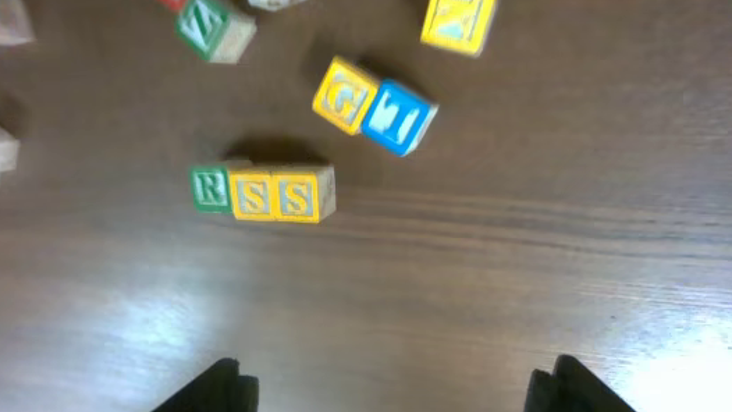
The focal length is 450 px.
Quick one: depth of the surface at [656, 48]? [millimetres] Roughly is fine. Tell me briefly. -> From the lens, the surface at [656, 48] is about 231 millimetres away.
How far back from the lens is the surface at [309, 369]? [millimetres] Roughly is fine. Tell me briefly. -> From the lens, the surface at [309, 369] is about 351 millimetres away.
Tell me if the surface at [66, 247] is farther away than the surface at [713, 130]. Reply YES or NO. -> YES
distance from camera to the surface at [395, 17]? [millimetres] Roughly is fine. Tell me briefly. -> The surface at [395, 17] sits 265 millimetres from the camera.
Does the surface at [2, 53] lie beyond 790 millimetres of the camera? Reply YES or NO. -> NO
